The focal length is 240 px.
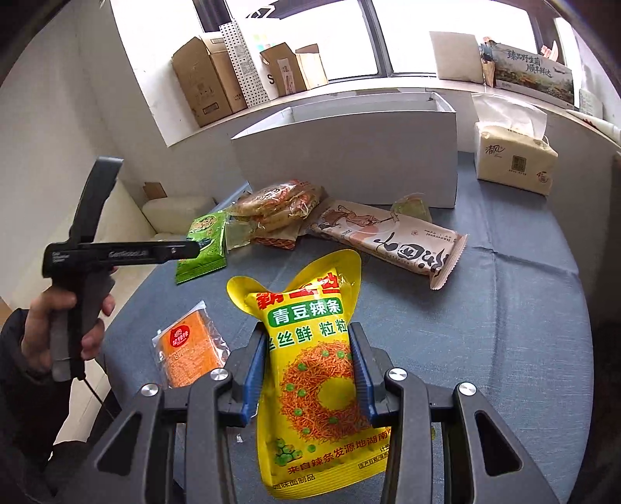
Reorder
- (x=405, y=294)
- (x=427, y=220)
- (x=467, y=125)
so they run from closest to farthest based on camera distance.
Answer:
(x=405, y=294) < (x=427, y=220) < (x=467, y=125)

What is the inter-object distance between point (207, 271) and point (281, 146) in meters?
0.184

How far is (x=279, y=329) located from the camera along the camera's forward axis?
0.351 feet

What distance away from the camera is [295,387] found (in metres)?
0.093

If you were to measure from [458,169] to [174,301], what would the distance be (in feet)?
1.519

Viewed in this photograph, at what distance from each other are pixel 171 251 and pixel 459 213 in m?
0.313

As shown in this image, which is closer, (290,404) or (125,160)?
(290,404)

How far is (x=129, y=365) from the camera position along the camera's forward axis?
0.690 ft

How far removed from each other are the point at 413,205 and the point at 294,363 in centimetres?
19.4

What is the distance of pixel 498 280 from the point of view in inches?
6.44

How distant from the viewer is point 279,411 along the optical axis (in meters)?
0.088

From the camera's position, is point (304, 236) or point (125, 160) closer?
point (304, 236)

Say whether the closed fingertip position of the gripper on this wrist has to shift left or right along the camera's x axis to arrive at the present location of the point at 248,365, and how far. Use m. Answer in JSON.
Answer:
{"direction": "left", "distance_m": 0.023}

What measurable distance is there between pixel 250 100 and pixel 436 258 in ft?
2.953

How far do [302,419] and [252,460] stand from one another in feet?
0.292

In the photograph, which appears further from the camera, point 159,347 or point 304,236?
point 304,236

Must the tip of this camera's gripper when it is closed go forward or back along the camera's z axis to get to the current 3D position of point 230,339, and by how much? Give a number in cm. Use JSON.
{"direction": "forward", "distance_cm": 7.6}

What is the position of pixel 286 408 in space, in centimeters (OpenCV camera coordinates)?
(-0.8, 5.9, 8.8)

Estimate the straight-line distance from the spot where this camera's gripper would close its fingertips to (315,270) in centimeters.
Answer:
3.7

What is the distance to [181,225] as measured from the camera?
3.116ft

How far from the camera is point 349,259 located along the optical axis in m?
0.137

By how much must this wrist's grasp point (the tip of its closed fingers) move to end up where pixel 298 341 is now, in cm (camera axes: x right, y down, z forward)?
(-0.5, -0.4, -2.6)

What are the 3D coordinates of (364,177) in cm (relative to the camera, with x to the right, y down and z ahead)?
(7.0, -10.9, 26.5)

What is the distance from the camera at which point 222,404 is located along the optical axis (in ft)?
0.216

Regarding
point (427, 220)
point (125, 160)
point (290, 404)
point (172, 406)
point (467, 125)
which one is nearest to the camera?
point (172, 406)

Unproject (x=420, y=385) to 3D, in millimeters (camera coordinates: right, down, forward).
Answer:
(39, 41, 69)

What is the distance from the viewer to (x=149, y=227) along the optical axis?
1139mm
